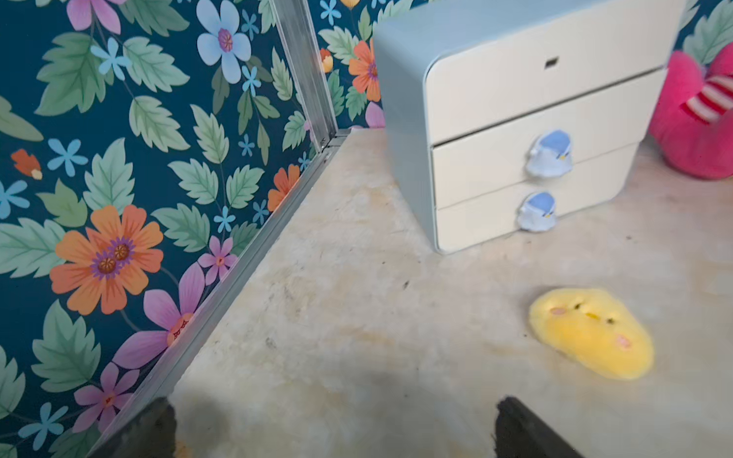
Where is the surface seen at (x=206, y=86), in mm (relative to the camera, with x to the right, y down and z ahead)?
(-191, -158, 377)

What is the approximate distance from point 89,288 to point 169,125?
169mm

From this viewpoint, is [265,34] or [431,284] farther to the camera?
[265,34]

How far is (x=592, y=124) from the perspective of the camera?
263 millimetres

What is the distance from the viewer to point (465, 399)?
0.22 metres

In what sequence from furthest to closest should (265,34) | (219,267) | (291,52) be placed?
(291,52), (265,34), (219,267)

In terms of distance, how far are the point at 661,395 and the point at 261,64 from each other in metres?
0.51

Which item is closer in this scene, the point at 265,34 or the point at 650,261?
the point at 650,261

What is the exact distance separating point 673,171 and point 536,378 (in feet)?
0.85

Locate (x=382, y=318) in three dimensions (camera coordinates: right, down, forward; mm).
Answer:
(12, 71, 281)

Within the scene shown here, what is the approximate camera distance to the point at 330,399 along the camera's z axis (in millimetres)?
241

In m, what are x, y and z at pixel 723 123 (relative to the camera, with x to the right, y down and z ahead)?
(0.281, -0.079, 0.280)

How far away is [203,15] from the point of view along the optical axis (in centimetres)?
36.7

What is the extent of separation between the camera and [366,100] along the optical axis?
56.3cm

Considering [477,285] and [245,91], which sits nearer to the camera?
[477,285]

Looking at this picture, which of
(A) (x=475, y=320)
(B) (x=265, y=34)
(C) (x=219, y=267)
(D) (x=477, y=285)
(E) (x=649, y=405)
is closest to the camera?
(E) (x=649, y=405)

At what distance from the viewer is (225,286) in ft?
1.23

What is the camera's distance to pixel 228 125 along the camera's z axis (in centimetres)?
41.0

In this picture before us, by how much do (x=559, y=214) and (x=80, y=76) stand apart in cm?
43.4

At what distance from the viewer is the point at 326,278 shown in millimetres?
330

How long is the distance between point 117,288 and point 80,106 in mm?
155

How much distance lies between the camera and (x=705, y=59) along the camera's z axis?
0.38m

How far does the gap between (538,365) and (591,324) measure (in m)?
0.04
